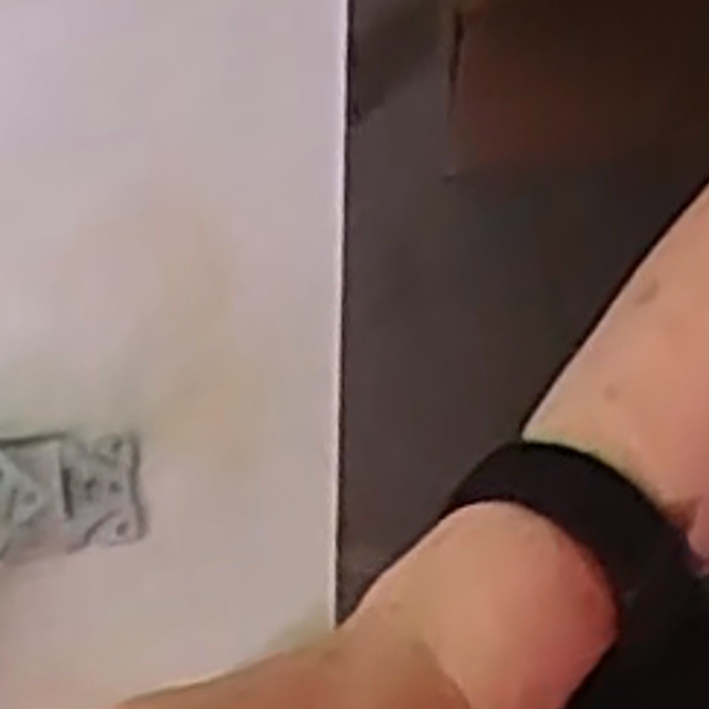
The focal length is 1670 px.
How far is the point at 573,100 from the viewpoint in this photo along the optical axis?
1085 millimetres

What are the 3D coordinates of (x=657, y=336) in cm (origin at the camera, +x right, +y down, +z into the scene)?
(7.5, -0.4, 42.5)

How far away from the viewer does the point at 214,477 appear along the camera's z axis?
460 mm

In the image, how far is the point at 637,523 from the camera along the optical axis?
41.6 cm

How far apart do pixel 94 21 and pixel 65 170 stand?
54 millimetres

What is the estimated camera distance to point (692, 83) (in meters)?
1.114

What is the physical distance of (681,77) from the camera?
3.629 feet

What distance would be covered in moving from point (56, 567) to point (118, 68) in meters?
0.168

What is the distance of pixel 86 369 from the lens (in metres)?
0.477

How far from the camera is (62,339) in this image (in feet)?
1.579

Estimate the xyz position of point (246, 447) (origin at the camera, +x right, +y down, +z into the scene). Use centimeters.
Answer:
(-3.0, 2.6, 46.4)

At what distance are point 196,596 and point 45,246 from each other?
0.119 metres

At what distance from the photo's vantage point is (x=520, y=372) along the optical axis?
4.275 ft

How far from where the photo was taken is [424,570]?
0.414 m

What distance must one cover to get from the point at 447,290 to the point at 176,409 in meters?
0.802

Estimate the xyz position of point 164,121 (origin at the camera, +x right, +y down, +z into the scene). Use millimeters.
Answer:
(-59, -73, 521)
